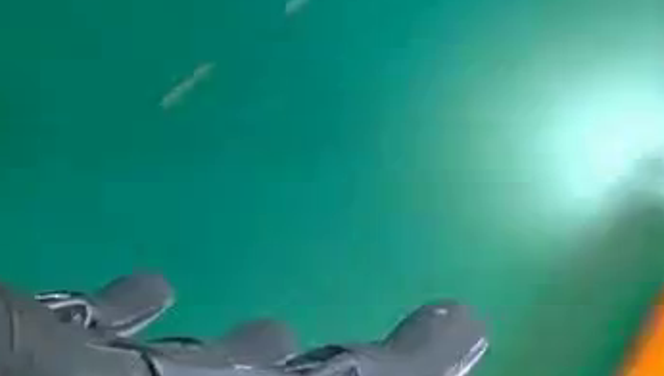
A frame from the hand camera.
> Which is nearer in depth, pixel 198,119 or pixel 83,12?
pixel 83,12
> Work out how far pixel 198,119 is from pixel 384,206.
around 9.4 centimetres
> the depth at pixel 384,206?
around 31.4 centimetres
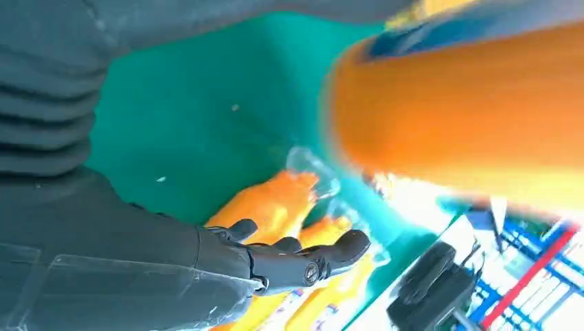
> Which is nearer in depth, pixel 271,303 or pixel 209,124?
pixel 209,124
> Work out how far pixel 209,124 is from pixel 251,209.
around 8.4 centimetres
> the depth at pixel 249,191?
around 28.6 centimetres
